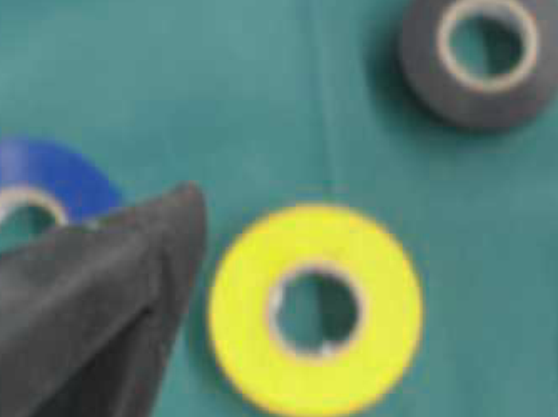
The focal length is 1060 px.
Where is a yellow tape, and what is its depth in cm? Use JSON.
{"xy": [308, 387], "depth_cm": 37.9}
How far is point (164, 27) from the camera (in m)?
0.42
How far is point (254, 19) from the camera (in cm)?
41.8
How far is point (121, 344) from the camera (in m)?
0.14
